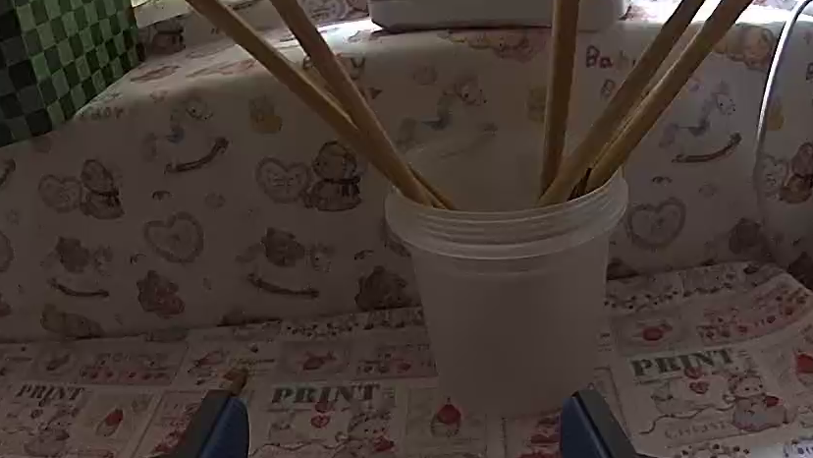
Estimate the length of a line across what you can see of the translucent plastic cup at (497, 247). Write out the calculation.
Physical size ≈ 12.4 cm
Opposite edges: (468, 411), (515, 153)
Size in the image = √((515 - 468)² + (411 - 153)²) = 262 px
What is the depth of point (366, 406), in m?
0.28
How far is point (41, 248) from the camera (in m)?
0.32
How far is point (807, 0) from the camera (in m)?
0.25
